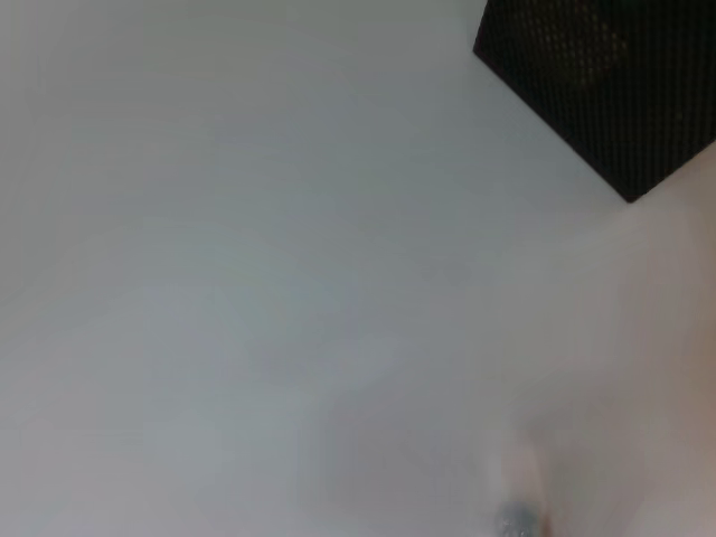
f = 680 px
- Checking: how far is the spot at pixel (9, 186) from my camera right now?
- About 20.9 centimetres.
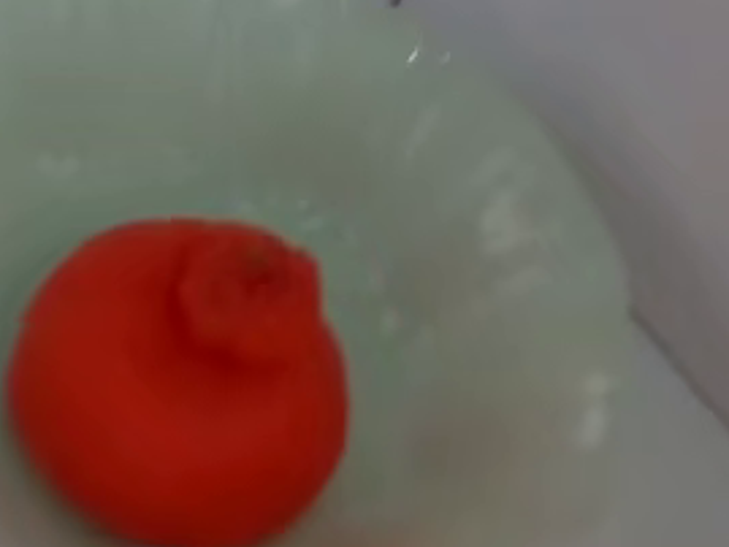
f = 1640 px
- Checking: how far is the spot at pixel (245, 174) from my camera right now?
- About 46.4 centimetres.
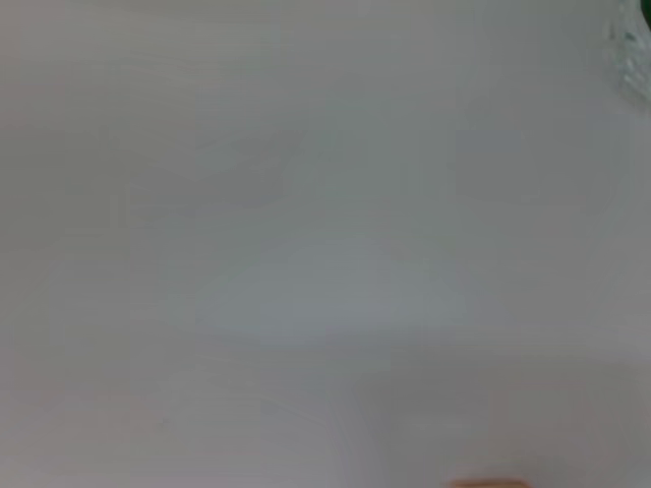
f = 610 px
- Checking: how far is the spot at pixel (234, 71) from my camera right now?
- About 21.2 centimetres.
